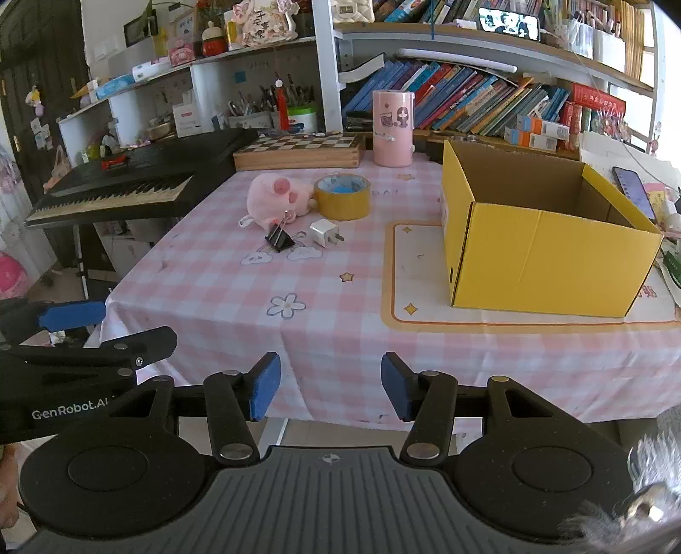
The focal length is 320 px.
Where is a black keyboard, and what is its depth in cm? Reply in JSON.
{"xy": [127, 191], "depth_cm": 67.1}
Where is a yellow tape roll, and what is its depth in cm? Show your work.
Pixel: (342, 196)
Edge pixels: (314, 197), (370, 197)
Apparent size = 370 - 314 = 56 px
True size: about 8.4 cm
Depth = focal length * true size / apparent size = 320 * 8.4 / 56 = 48.0 cm
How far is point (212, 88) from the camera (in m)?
0.83
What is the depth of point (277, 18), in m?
0.56
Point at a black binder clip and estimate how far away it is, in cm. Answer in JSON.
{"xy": [279, 239], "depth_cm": 41.3}
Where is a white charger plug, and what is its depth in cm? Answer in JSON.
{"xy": [325, 233], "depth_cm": 39.6}
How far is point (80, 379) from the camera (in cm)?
8.8
